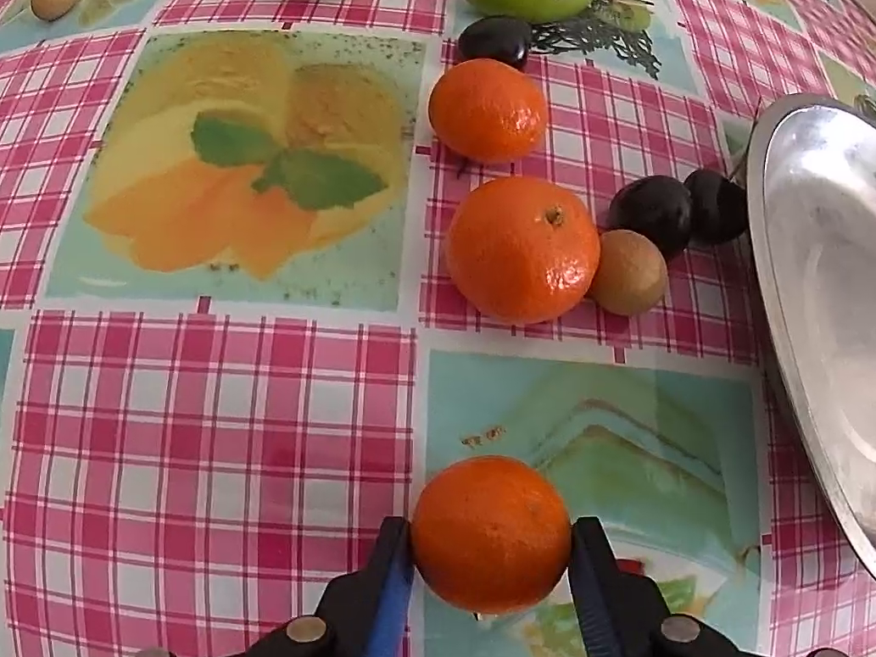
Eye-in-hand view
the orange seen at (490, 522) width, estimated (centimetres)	3.5
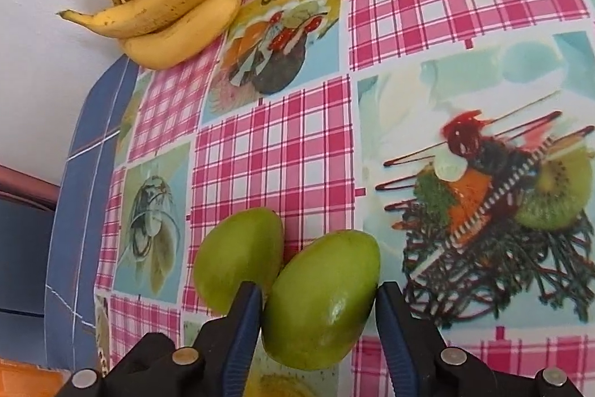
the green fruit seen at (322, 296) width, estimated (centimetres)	3.3
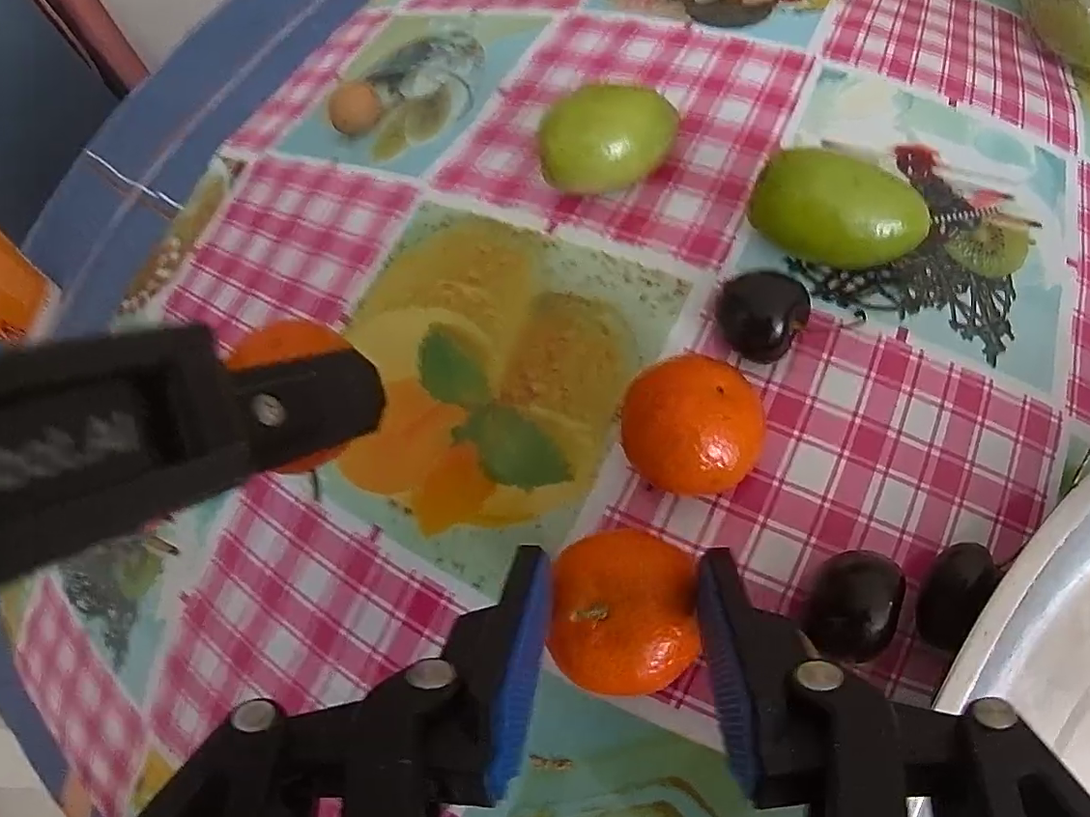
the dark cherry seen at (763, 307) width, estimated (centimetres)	2.5
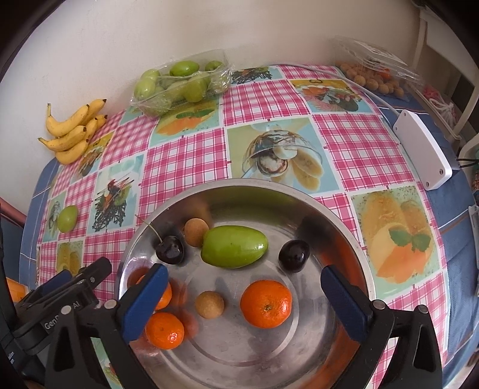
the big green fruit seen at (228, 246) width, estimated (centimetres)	3.5
